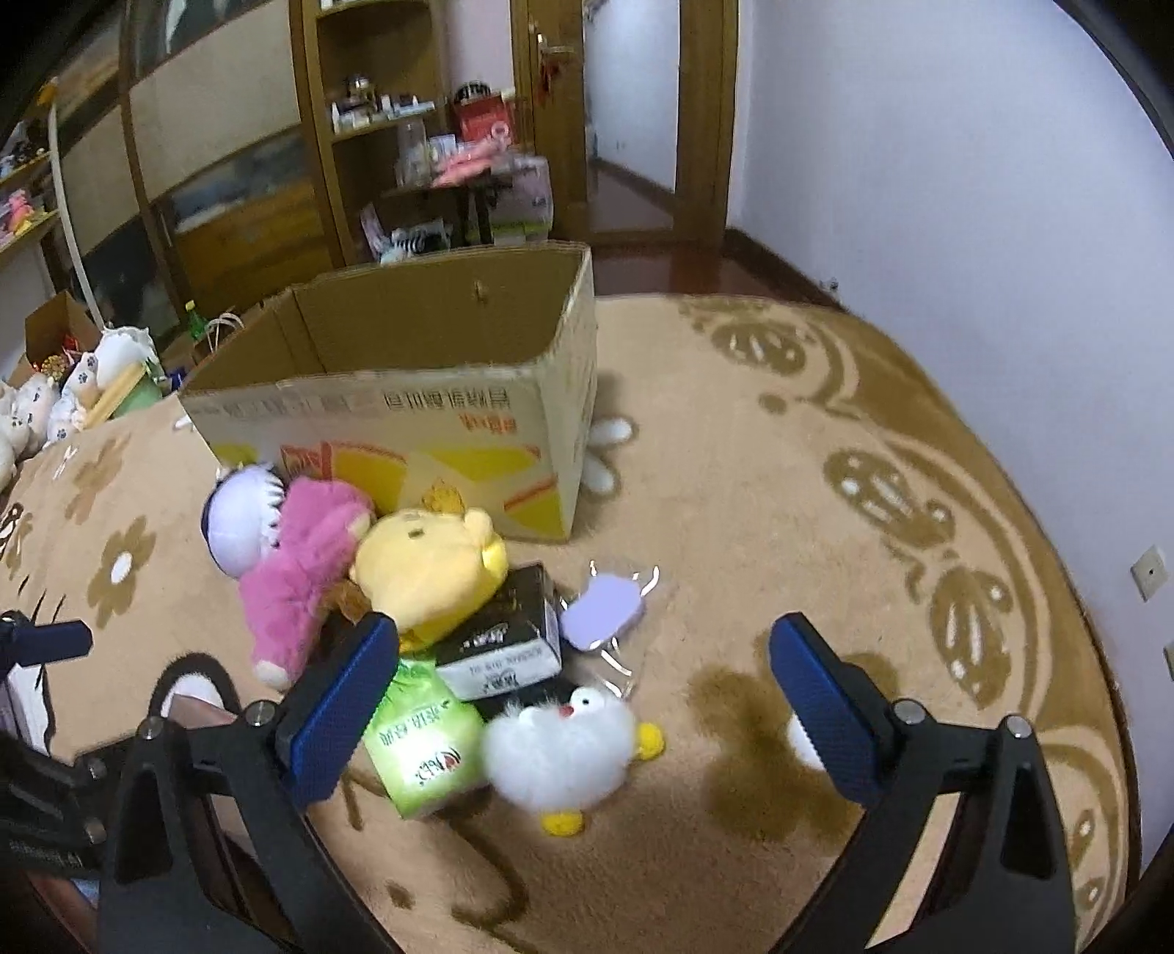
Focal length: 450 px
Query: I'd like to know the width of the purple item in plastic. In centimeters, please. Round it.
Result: 3
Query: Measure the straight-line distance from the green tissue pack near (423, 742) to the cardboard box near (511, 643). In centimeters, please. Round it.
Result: 6
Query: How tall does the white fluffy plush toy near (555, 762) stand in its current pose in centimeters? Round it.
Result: 4
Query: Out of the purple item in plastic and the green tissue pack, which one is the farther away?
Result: purple item in plastic
